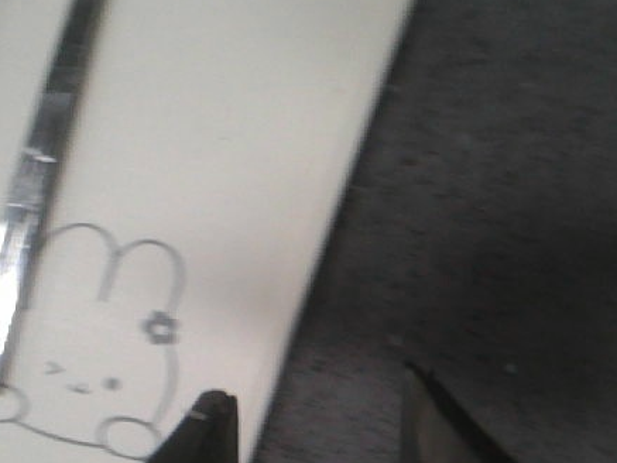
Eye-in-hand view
viewer distance to point <263, 429>: 23 cm
direct distance point <161, 88>–point <479, 439>: 16 cm
point <314, 206> distance from viewpoint: 22 cm
depth reading for point <126, 379>: 22 cm
distance camera to point <352, 124>: 22 cm
point <161, 88> depth value: 22 cm
camera range to point <479, 439>: 9 cm
